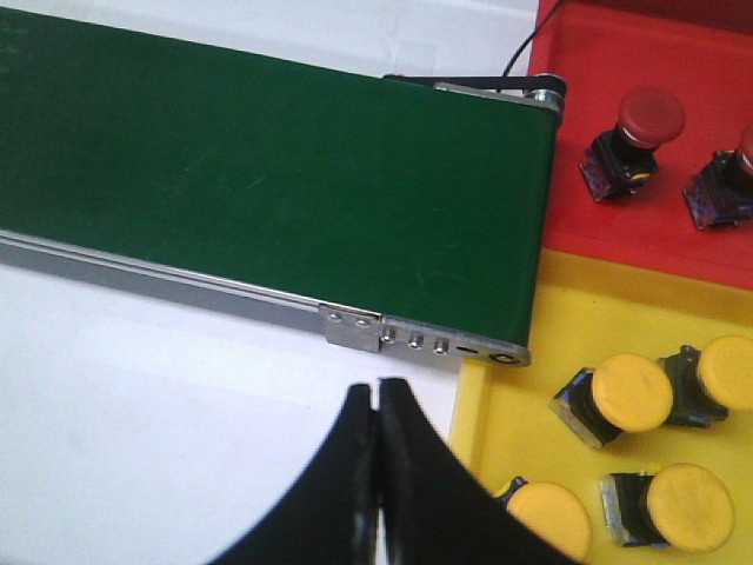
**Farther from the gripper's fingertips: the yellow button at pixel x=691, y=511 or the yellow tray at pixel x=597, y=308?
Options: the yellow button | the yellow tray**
the yellow tray

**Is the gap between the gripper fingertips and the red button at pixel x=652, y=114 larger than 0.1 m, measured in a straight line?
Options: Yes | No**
Yes

